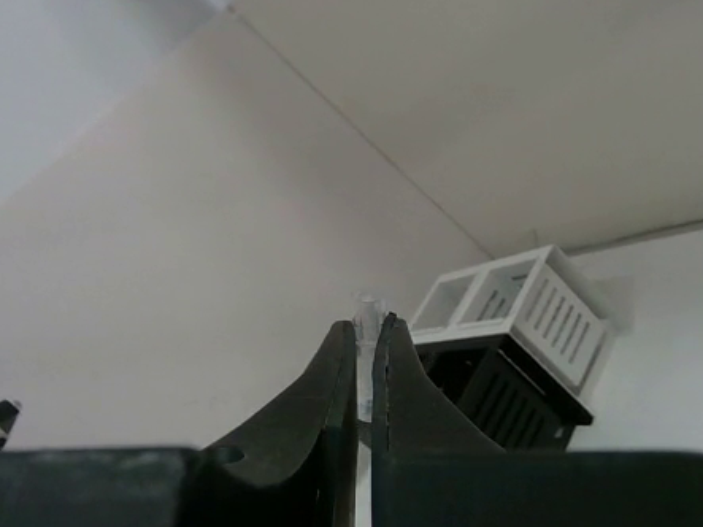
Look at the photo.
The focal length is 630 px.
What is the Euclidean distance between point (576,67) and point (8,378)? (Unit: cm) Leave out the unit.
70.0
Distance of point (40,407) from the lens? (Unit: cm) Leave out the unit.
72.7
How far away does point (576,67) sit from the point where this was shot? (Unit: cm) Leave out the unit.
62.2
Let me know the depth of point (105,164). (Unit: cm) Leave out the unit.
80.3
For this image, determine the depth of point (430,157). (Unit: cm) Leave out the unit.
89.8
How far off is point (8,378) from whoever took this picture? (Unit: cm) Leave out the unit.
72.0
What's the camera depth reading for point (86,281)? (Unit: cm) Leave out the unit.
76.8
